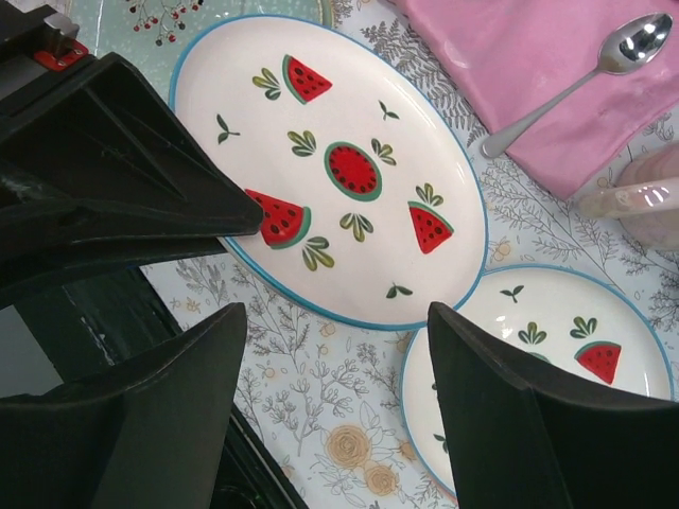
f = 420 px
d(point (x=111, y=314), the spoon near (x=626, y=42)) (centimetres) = 50
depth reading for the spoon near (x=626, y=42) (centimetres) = 32
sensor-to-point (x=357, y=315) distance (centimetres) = 19
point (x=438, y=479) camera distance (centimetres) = 34
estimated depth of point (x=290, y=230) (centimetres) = 19
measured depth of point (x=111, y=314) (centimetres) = 40
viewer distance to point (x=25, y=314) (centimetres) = 41
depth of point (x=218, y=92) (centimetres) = 20
